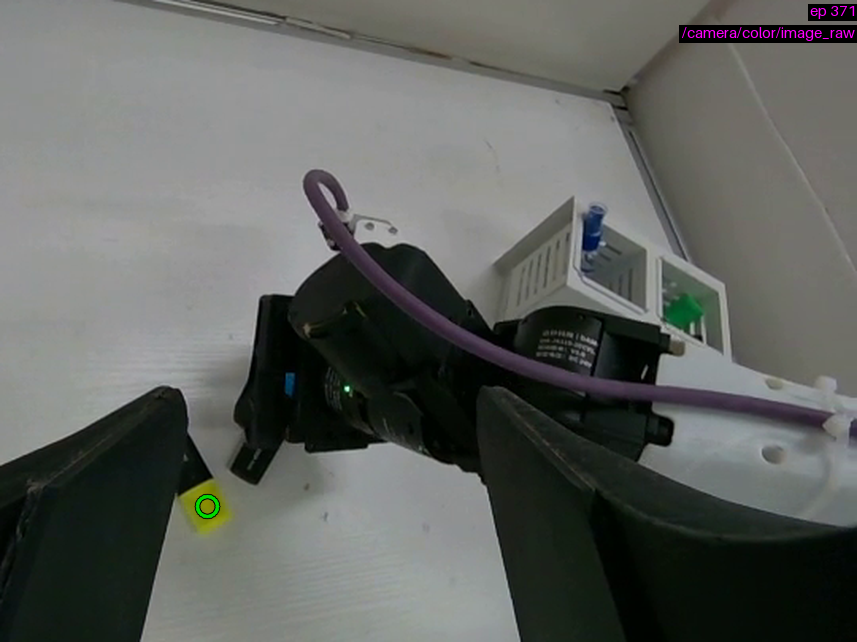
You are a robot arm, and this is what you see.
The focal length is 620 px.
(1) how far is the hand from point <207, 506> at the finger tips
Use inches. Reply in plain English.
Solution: Looks like 12.5 inches.
